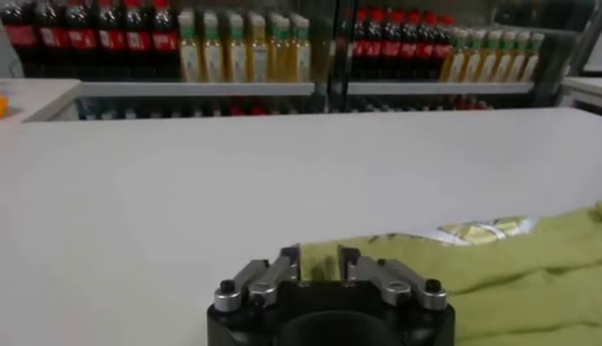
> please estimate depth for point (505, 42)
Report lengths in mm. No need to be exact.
1219 millimeters
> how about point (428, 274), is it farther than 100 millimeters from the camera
yes
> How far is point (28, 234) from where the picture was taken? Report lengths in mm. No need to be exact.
275 millimeters
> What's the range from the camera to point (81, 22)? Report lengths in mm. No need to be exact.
841 millimeters
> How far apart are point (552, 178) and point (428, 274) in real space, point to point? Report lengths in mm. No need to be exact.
325 millimeters
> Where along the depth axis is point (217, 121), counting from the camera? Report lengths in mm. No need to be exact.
527 millimeters
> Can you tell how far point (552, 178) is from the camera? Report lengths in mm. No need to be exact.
444 millimeters
